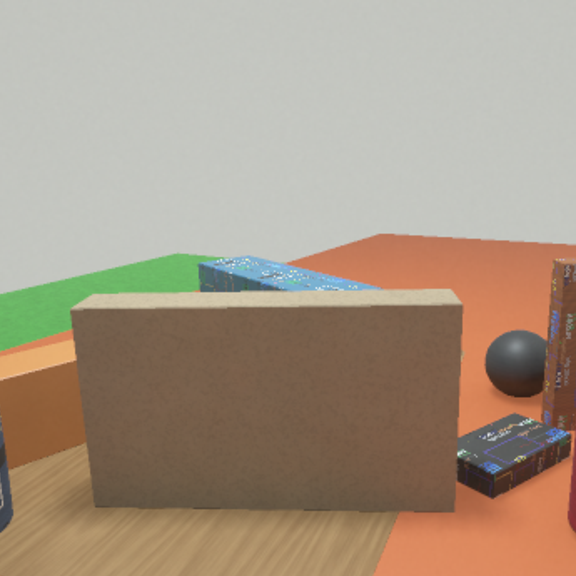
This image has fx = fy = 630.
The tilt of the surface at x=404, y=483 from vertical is 0 deg.
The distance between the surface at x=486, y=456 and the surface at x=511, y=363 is 5 in.
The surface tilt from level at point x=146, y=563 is 0 deg.
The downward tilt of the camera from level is 13 deg.
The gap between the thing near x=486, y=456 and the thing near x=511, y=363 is 2 in.
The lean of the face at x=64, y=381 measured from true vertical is 0 deg.
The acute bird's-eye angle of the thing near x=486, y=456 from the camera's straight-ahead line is 55 deg.
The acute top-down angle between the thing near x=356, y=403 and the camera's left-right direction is 4 deg.
